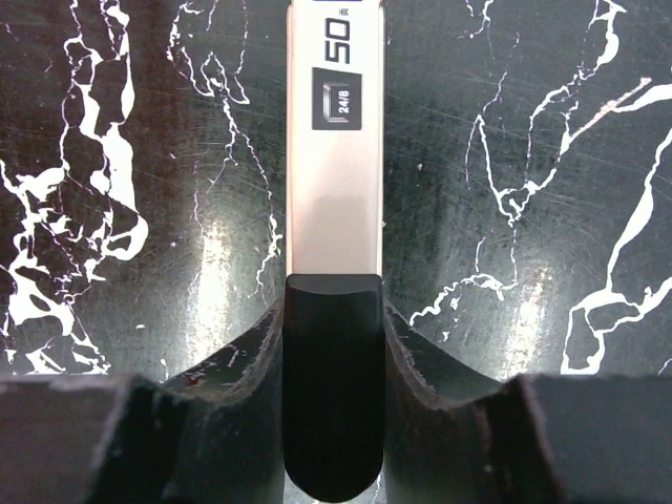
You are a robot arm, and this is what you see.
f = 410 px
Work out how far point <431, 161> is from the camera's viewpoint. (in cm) roughly 14.9 centimeters
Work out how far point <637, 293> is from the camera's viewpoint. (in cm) roughly 15.6 centimeters
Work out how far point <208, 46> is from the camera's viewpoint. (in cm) roughly 14.4 centimeters
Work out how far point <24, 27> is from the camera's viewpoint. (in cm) roughly 14.5 centimeters
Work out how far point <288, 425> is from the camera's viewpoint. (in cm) roughly 11.7 centimeters
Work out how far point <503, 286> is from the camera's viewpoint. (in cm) roughly 15.8 centimeters
